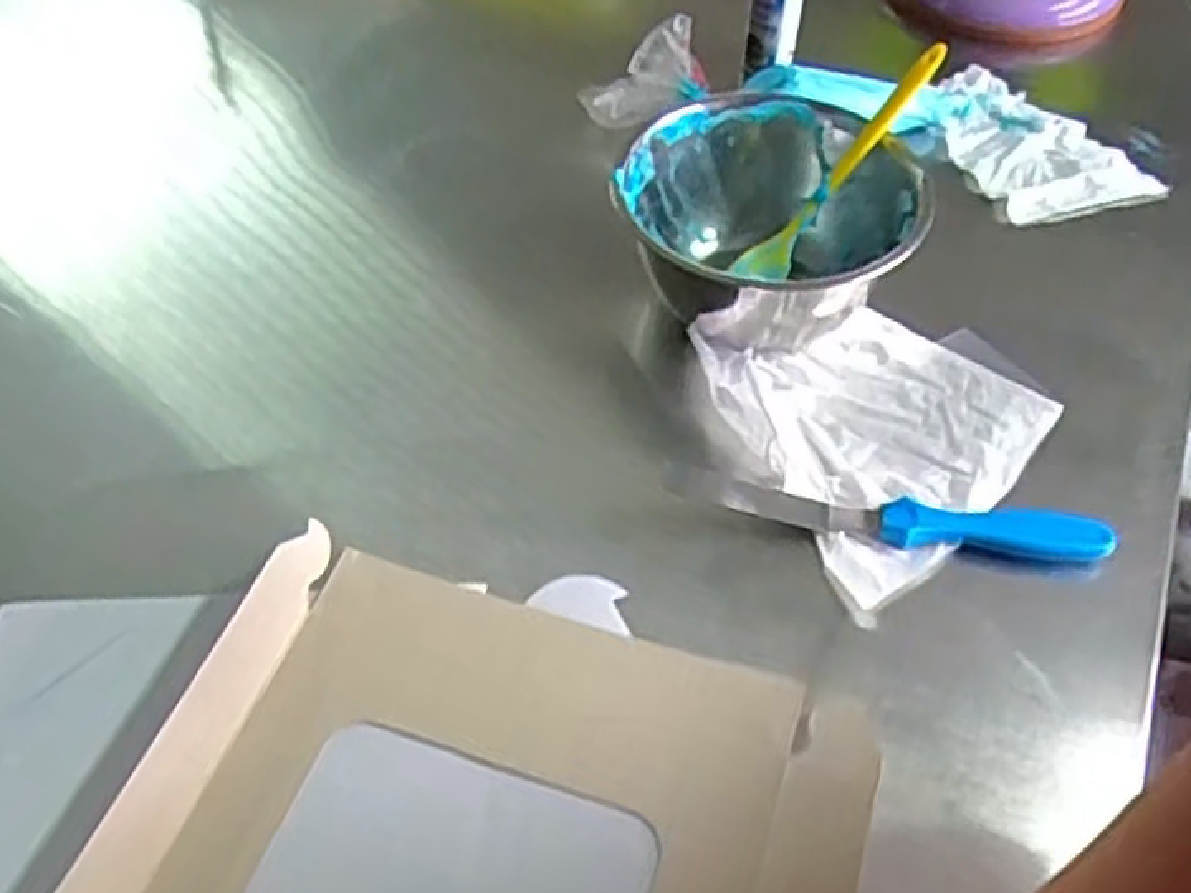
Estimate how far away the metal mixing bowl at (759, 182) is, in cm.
65.9
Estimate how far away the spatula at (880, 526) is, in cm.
56.3
